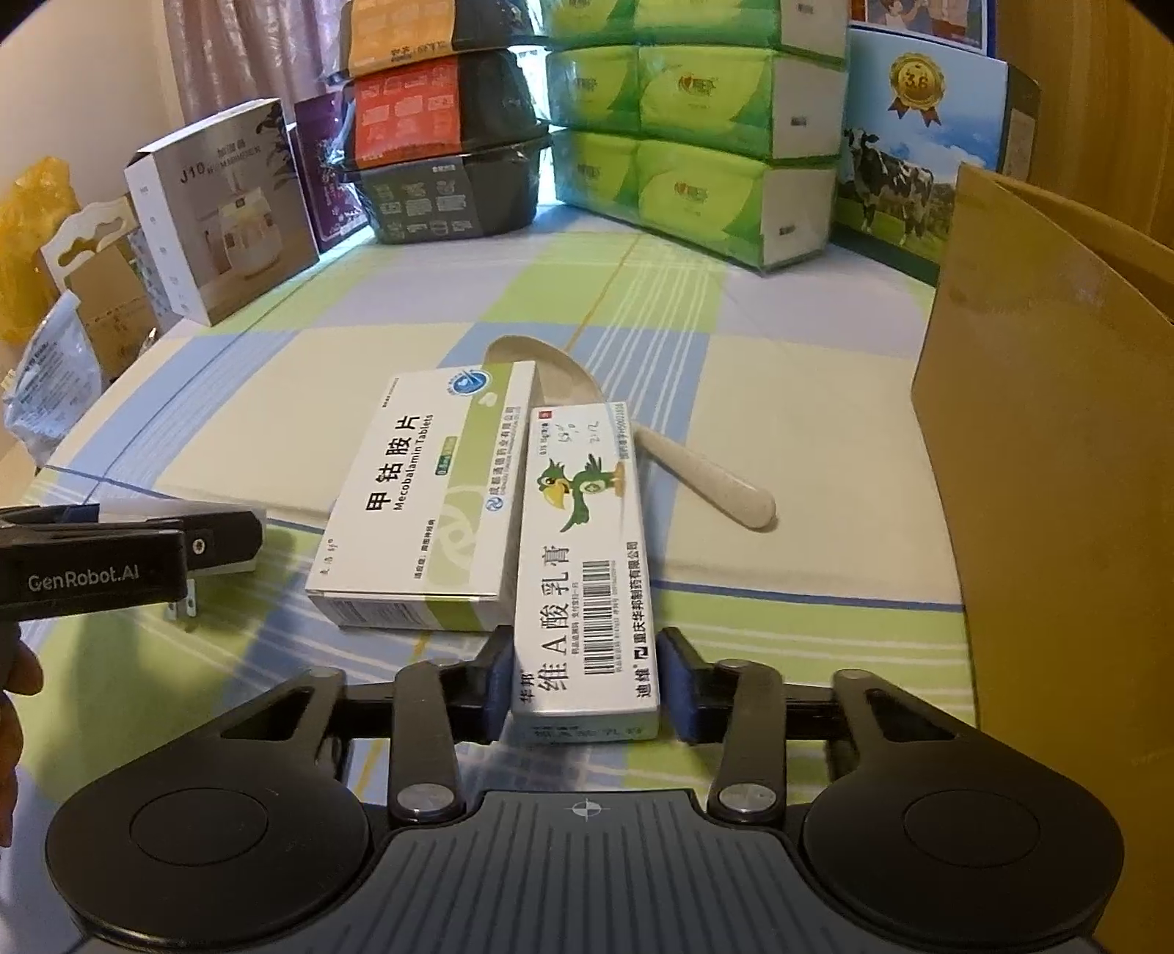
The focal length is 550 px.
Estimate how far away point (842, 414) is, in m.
0.243
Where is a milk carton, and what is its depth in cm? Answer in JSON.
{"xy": [918, 147], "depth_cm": 28.5}
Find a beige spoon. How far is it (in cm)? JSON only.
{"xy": [661, 448], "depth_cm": 22.2}
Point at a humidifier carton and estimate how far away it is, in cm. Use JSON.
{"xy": [221, 213], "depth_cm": 34.6}
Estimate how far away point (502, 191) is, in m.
0.411
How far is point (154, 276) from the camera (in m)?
0.759
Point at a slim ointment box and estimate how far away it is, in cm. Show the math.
Location: (584, 558)
Opposite edges: (518, 571), (649, 571)
Size in pixels = 649 - 518 = 131 px
Real size: about 3.9 cm
Depth = focal length * real size / size in pixels = 550 * 3.9 / 131 = 16.4 cm
